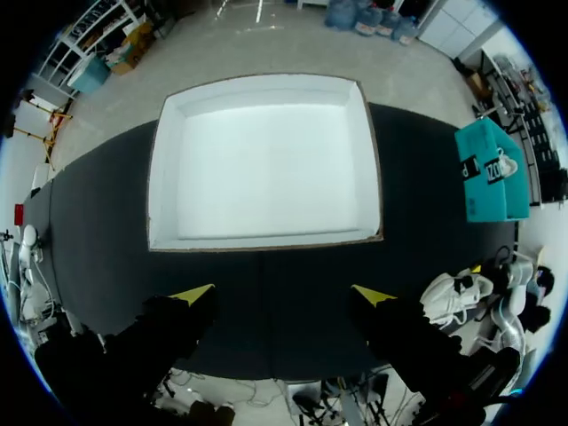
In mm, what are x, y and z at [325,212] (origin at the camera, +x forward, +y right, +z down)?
(354, 78, -10)

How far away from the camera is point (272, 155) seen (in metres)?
0.355

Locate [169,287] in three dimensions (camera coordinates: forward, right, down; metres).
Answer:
(0.351, -0.263, 0.159)

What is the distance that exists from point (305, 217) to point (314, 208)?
2.5cm

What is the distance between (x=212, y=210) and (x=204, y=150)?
0.131 m

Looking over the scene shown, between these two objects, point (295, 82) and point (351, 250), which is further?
point (351, 250)

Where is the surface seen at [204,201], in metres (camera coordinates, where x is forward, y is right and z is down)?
(0.353, -0.161, -0.034)

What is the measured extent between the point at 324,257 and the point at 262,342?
0.781ft

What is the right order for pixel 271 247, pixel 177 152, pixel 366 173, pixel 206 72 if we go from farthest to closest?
pixel 206 72 > pixel 177 152 > pixel 366 173 > pixel 271 247

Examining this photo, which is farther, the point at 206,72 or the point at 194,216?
the point at 206,72

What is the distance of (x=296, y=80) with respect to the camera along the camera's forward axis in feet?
0.901

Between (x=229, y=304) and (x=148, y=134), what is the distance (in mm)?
465

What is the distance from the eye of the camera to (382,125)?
1.173 feet

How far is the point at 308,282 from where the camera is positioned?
354 millimetres

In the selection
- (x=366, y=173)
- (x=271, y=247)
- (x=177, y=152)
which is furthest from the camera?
(x=177, y=152)

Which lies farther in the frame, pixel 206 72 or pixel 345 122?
pixel 206 72

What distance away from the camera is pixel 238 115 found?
0.354 m

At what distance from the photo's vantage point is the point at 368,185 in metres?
0.292

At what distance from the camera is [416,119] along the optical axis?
358 mm

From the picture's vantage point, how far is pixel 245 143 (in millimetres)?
354

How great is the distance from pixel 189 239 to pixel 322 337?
0.361 metres

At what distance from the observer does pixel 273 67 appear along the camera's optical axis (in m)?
0.424

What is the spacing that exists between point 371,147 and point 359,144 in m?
0.050
